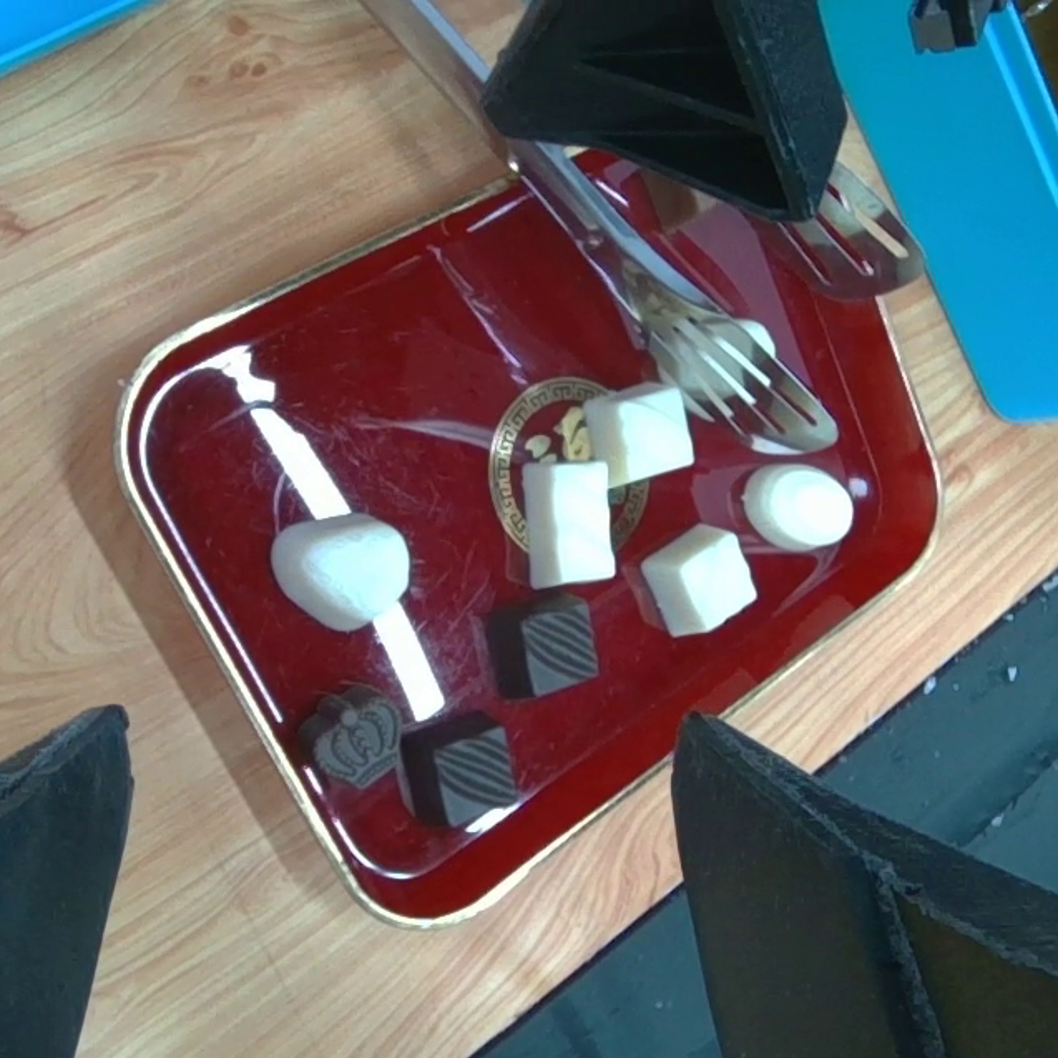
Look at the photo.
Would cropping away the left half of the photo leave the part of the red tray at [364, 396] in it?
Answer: No
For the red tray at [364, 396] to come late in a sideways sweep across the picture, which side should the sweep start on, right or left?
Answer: Right
